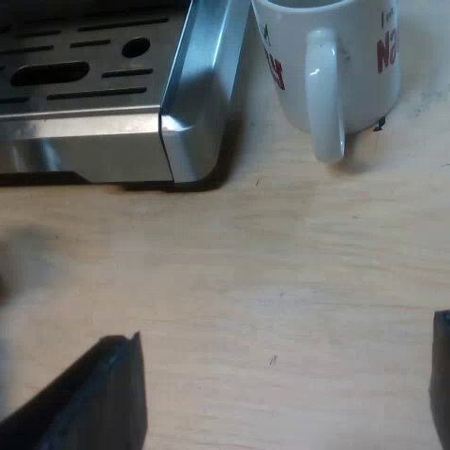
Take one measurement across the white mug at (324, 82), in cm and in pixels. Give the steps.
Physical span ≈ 8.0 cm
Edge pixels: (274, 82), (400, 82)
Span in the image = 400 - 274 = 126 px
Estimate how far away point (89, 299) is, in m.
0.339
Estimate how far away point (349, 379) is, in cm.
28.3
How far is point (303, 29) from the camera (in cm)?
29.9
